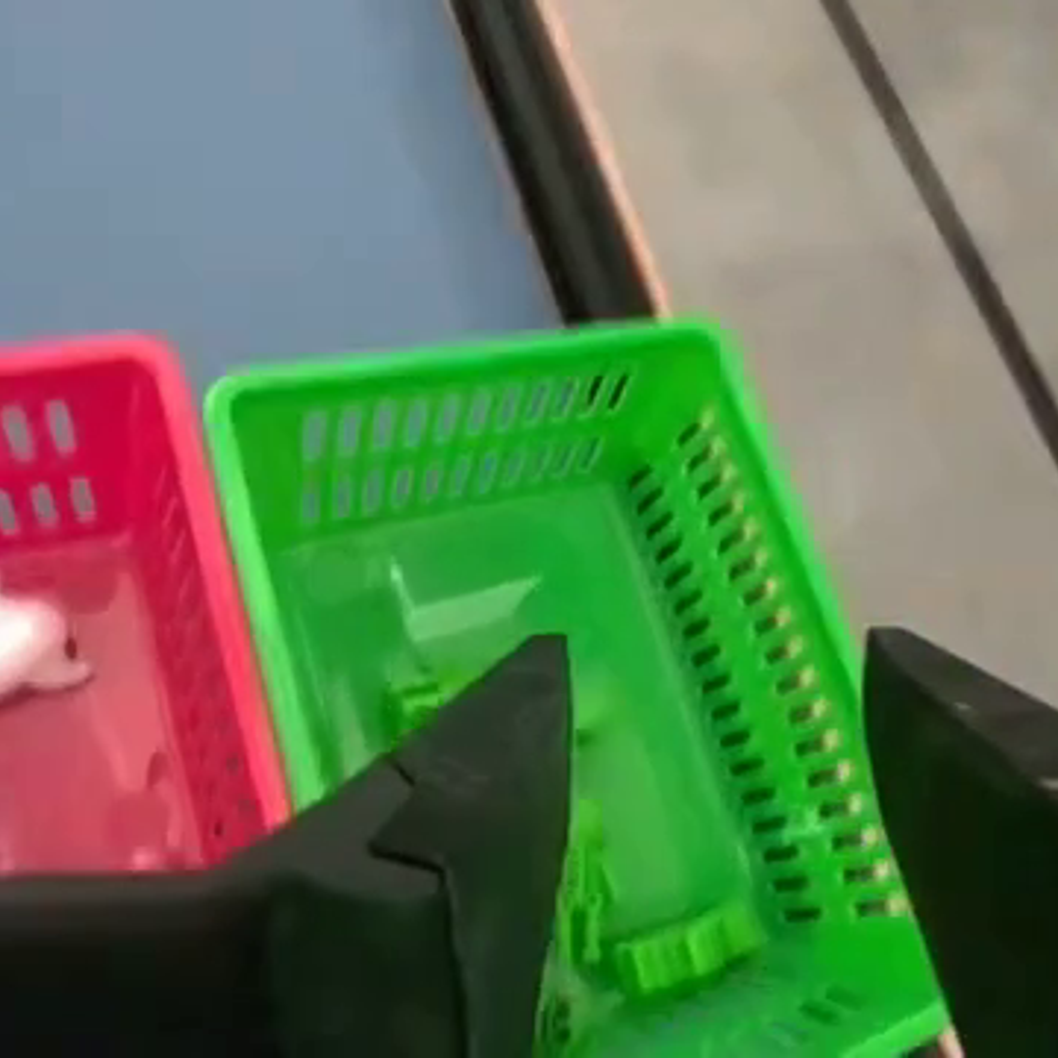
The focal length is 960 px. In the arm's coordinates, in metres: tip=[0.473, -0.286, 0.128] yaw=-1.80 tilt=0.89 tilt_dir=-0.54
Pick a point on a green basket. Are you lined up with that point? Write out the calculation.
Green basket: pixel (539, 589)
Going straight down, the gripper lands at: (475, 847)
Offset right in the image ≈ 0.010 m
Offset up in the image ≈ 0.061 m
Image right, in the arm's axes = (cos(yaw), sin(yaw)) = (cos(-1.80), sin(-1.80)) = (-0.227, -0.974)
Image up, in the arm's axes = (-sin(yaw), cos(yaw)) = (0.974, -0.227)
Move = offset right × image right + offset up × image up = 0.010 × (-0.227, -0.974) + 0.061 × (0.974, -0.227) = (0.057, -0.024) m
Target = tip + move = (0.473, -0.286) + (0.057, -0.024) = (0.530, -0.310) m
Distance to move = √(0.057² + (-0.024)²) = 0.062 m
Lined up (within 0.02 m)? 0.062 ≥ 0.02, so no
